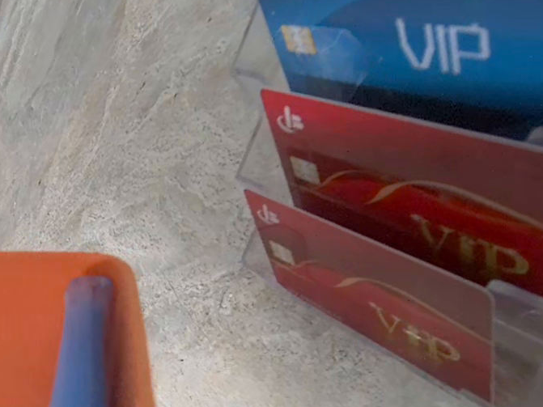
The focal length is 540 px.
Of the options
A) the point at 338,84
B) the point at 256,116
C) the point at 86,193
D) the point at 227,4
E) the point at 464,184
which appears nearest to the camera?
the point at 464,184

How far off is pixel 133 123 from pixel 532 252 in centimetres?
24.5

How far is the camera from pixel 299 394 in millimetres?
224

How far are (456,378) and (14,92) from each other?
0.422 m

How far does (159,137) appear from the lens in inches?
12.80

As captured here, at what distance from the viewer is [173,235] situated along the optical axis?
0.295 metres

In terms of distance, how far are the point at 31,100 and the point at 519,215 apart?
0.392 meters

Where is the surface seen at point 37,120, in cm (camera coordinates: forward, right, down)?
(42.6, -18.2, -6.7)

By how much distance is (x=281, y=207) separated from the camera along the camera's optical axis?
7.76 inches

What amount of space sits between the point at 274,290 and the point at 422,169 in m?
0.102

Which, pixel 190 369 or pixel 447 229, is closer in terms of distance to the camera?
pixel 447 229

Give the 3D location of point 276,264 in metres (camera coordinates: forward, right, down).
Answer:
(0.228, 0.001, 0.023)

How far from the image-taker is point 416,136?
15.4 centimetres

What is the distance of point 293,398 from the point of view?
22.5cm

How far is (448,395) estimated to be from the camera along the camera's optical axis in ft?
0.646

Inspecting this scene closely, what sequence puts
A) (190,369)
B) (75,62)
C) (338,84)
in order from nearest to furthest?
(338,84)
(190,369)
(75,62)

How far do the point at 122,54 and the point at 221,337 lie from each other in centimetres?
20.6

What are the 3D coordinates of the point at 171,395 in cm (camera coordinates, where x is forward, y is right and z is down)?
(26.1, -4.6, 8.7)

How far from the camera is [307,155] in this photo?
189 millimetres

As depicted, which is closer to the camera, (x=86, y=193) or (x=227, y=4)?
(x=227, y=4)

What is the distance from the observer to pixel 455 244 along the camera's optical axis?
0.168 m

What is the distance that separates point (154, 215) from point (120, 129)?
0.238 ft

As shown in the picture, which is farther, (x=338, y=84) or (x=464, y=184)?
(x=338, y=84)
